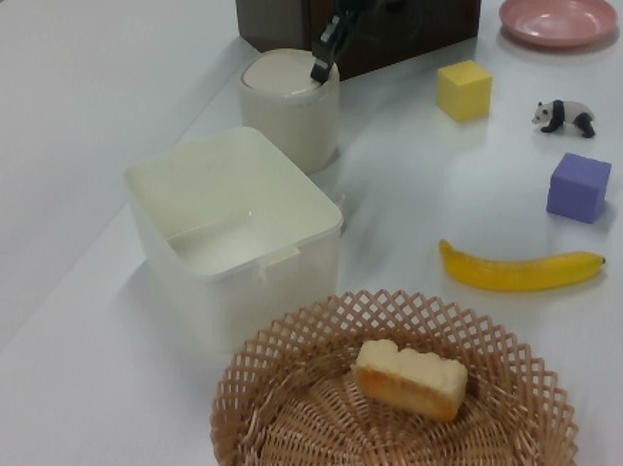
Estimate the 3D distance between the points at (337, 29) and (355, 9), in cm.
3.5
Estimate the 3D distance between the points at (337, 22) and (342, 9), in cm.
1.9
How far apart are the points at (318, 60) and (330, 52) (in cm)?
6.0
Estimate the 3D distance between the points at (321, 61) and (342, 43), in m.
0.046
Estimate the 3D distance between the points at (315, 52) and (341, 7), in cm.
7.2
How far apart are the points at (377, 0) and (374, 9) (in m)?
0.012
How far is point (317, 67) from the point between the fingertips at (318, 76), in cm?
2.4
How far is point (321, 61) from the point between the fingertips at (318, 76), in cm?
3.2
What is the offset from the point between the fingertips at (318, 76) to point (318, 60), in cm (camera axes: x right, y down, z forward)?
-0.1, -1.7, -2.9
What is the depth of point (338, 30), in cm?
107.7
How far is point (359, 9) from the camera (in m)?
1.057
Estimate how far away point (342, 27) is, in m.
1.077
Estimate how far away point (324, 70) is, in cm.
114.2
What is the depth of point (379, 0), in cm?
106.5
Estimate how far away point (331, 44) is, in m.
1.066
